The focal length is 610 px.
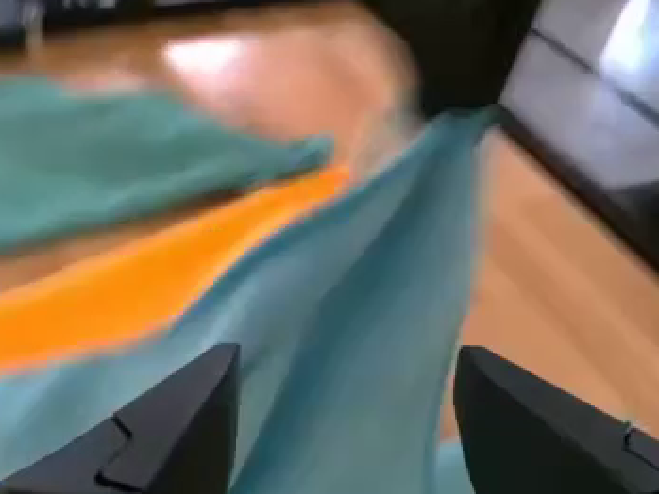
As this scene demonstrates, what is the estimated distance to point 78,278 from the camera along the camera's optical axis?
12.11 inches

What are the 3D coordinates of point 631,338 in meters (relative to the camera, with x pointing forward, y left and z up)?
(0.350, -0.169, -0.052)

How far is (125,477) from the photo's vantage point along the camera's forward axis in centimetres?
5.9

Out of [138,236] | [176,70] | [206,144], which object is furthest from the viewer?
[176,70]

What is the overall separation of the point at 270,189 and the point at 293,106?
0.11m

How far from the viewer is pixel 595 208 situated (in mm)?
429

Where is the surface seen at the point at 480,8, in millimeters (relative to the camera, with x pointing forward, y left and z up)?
(141, -34, 54)

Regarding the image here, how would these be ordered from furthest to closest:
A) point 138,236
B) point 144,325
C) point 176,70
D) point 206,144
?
1. point 176,70
2. point 206,144
3. point 138,236
4. point 144,325

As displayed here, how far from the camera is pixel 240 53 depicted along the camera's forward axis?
1.656ft

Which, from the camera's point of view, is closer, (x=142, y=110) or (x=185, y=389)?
(x=185, y=389)

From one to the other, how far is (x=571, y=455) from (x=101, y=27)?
1.726 ft

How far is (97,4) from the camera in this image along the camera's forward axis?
1.631ft

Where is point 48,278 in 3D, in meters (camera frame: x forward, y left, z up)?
(0.311, 0.148, -0.016)

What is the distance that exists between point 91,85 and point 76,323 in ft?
0.72

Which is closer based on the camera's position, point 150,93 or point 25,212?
point 25,212

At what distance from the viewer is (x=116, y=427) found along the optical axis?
70 millimetres

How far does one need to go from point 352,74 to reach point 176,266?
0.843 feet

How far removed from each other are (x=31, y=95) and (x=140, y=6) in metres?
0.14

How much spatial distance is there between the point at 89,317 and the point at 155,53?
0.878 feet

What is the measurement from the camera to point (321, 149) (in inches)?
16.45

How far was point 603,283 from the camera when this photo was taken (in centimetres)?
37.8

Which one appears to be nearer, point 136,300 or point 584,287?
point 136,300

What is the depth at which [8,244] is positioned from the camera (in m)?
0.33
